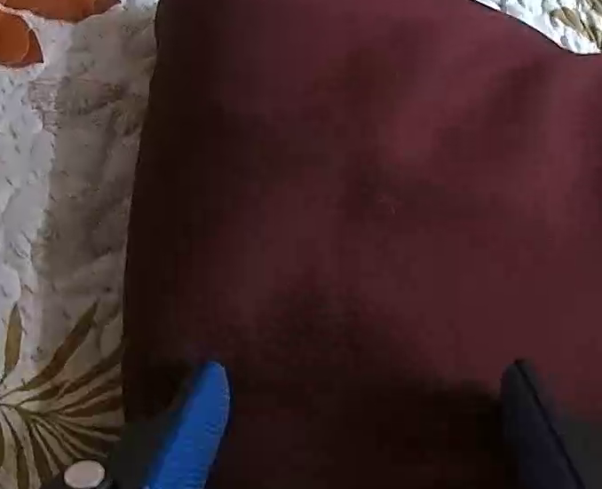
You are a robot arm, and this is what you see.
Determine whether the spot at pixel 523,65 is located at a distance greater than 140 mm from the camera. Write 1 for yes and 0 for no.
1
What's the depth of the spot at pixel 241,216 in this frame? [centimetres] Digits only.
13.2
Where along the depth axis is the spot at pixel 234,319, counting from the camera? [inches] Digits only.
4.9
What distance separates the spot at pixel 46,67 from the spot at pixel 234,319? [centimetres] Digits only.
15.3
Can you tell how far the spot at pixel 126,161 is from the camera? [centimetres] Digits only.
19.2
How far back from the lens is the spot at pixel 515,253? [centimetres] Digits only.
14.1
